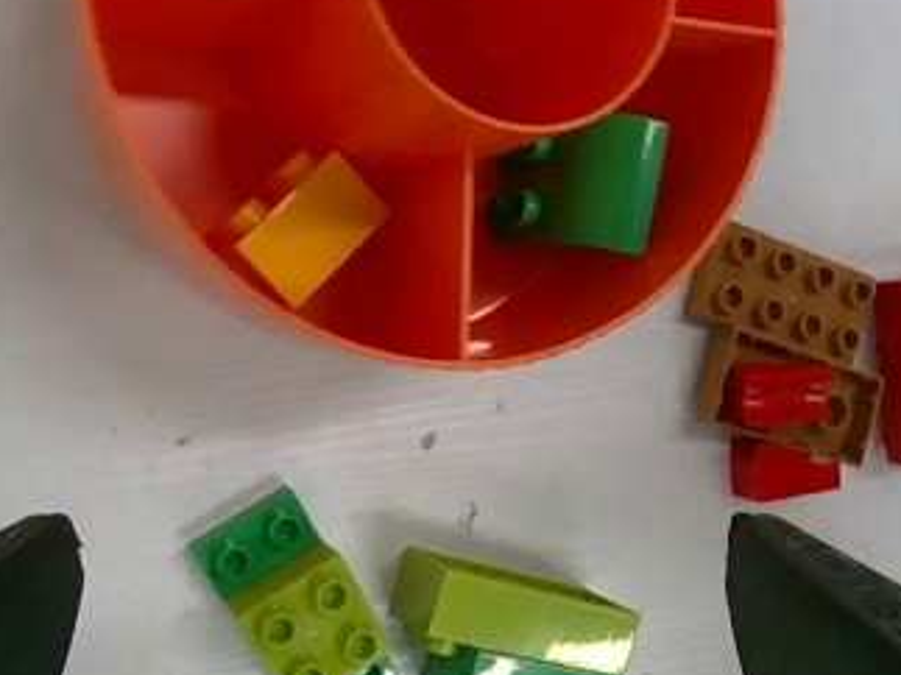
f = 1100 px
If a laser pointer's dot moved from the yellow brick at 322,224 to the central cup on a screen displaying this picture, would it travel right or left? Right.
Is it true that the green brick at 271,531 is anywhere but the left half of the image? No.
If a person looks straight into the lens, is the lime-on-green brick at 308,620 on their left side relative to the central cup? No.
